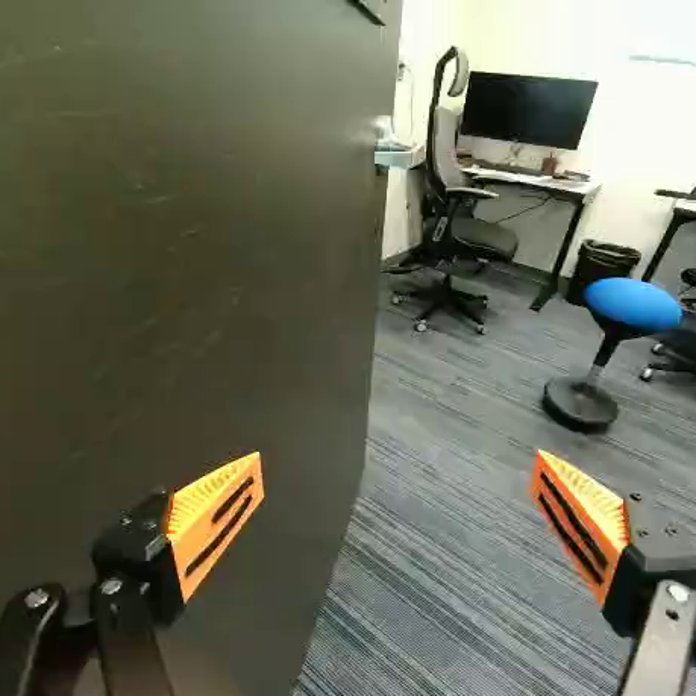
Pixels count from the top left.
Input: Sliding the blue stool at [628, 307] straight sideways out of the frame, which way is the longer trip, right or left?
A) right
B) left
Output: B
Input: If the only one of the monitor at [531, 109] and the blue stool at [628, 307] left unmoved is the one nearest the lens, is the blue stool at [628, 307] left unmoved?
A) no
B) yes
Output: B
